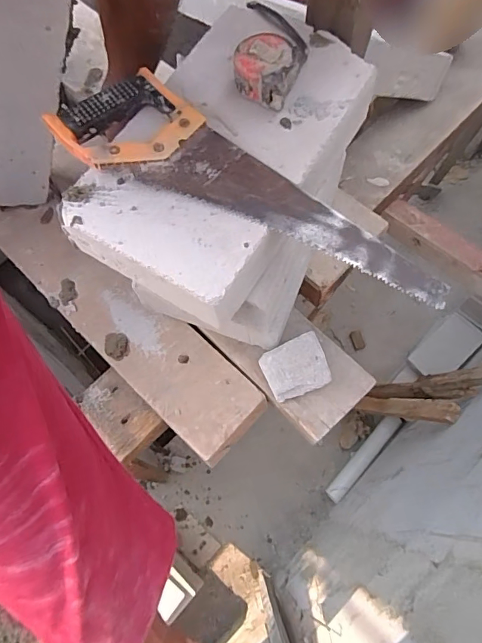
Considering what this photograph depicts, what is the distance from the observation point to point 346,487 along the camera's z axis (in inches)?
87.68

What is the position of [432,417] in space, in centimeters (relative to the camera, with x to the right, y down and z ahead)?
(69.0, 34.8, 165.7)

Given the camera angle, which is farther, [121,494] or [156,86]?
[156,86]

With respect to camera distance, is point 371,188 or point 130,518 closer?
point 130,518

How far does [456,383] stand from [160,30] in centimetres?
150.8

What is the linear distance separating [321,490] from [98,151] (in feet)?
7.398

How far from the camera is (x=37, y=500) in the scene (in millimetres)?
229

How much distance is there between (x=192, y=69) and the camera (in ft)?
1.670

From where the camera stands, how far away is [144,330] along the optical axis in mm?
647

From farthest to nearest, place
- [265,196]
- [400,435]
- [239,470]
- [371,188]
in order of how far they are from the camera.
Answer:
[239,470] → [400,435] → [371,188] → [265,196]

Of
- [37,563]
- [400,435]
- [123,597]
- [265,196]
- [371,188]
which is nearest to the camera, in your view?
[37,563]

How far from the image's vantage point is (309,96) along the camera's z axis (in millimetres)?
485

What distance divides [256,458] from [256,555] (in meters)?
0.474

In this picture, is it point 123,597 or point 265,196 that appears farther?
point 265,196

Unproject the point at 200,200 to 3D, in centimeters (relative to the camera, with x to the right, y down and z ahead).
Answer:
(-4.0, -11.7, 44.4)

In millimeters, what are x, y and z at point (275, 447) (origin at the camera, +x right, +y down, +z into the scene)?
(189, 696, 2531)

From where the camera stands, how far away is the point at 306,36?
51.4 cm

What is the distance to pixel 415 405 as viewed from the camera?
1.751 meters

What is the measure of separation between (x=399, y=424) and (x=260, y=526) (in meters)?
0.860

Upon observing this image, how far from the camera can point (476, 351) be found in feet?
7.268

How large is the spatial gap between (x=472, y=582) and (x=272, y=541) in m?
1.733

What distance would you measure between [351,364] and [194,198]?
0.302 m

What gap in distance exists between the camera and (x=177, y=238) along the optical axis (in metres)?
0.433
